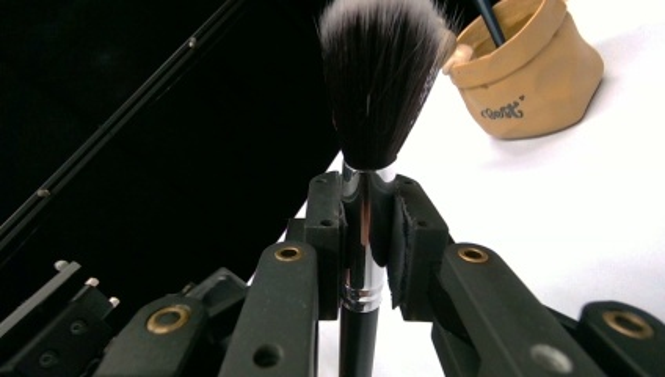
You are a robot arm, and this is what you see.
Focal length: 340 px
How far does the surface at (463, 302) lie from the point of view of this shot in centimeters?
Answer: 6.0 centimeters
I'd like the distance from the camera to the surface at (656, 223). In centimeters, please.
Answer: 15.1 centimeters
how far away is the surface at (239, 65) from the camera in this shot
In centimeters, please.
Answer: 109.3 centimeters
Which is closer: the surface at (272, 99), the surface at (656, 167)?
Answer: The surface at (656, 167)
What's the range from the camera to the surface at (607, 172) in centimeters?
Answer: 18.5 centimeters
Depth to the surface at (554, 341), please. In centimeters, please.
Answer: 4.8 centimeters
